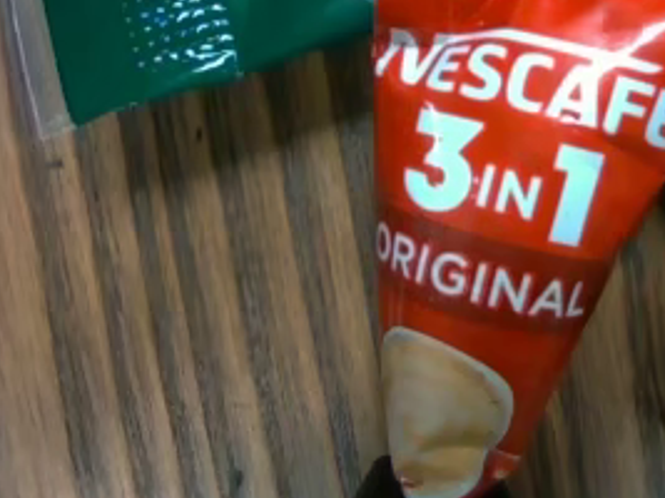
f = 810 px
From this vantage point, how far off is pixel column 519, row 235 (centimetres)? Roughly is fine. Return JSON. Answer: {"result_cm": 7}
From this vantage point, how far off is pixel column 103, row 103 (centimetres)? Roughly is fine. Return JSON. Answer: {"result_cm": 9}
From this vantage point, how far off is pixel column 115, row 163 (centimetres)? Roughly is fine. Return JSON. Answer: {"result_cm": 10}
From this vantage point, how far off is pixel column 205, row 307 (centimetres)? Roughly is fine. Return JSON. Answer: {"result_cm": 10}
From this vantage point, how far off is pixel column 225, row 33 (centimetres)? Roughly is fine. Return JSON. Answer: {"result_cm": 8}
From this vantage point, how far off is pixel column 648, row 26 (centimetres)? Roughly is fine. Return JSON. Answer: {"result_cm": 6}
